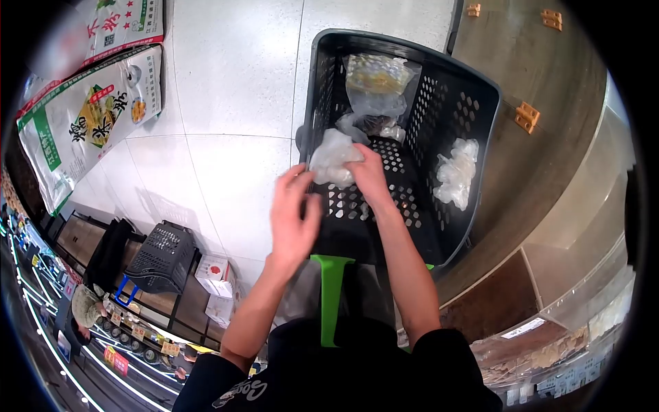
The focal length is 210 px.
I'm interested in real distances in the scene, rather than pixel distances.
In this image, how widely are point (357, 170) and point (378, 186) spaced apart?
0.160 ft

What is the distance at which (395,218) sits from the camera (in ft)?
1.164

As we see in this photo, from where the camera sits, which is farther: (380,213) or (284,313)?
(284,313)

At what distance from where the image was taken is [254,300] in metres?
0.315

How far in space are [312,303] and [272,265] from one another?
0.227 m

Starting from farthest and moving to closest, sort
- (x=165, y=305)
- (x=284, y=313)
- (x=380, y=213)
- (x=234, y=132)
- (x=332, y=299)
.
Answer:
1. (x=165, y=305)
2. (x=234, y=132)
3. (x=284, y=313)
4. (x=332, y=299)
5. (x=380, y=213)

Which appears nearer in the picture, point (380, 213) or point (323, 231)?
point (380, 213)

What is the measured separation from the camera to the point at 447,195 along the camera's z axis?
398 mm

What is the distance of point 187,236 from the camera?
153.1 centimetres

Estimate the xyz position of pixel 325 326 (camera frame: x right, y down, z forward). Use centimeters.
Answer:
(1.5, 22.1, 38.8)

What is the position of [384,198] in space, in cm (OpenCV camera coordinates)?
(11.7, -3.4, 36.1)

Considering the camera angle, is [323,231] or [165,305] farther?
[165,305]

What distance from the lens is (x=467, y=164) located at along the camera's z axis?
358 mm

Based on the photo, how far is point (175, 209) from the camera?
137.5 cm

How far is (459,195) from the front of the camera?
1.266ft

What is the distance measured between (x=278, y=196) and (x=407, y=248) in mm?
238

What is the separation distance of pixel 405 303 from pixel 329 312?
15.7 centimetres

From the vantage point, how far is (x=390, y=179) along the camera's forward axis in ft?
2.122

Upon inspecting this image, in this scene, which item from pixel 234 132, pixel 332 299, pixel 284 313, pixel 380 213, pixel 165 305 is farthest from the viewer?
pixel 165 305

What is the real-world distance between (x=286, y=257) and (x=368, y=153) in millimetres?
238

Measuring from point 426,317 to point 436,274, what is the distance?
22.6cm

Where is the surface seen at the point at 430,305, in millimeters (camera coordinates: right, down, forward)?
(194, 153, 306)

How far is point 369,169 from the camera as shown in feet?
1.201
